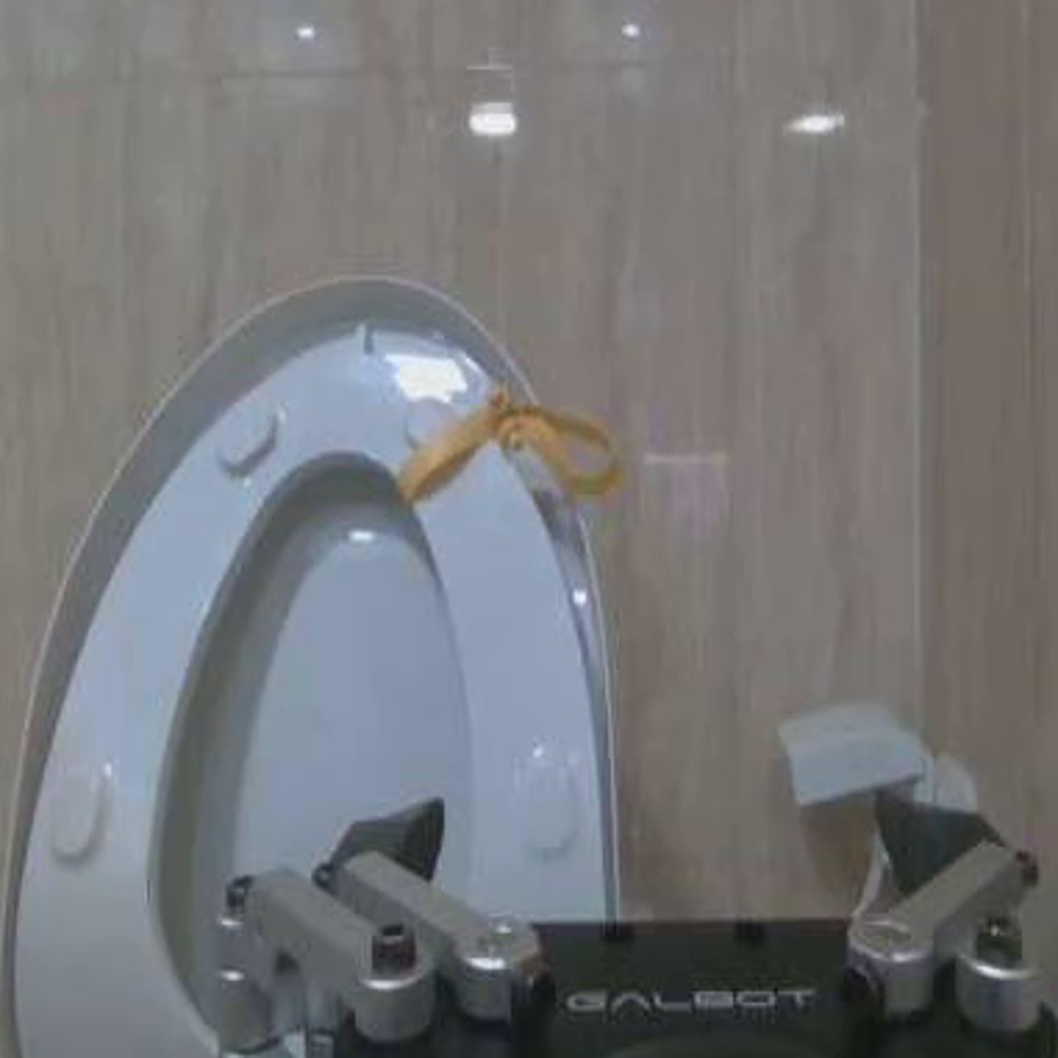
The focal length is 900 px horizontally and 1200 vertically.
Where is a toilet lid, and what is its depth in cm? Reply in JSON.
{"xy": [292, 653], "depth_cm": 64.4}
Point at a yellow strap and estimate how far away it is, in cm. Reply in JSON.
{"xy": [506, 423], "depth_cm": 61.8}
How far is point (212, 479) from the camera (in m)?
0.633
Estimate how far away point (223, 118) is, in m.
0.910
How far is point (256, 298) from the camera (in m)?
0.909
